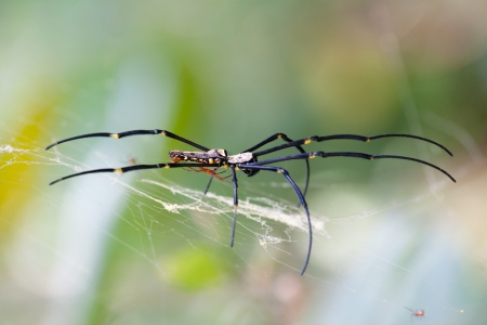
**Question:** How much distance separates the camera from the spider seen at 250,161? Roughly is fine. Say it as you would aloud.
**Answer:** Eighteen centimetres.

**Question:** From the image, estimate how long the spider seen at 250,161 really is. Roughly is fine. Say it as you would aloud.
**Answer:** Fourteen centimetres.

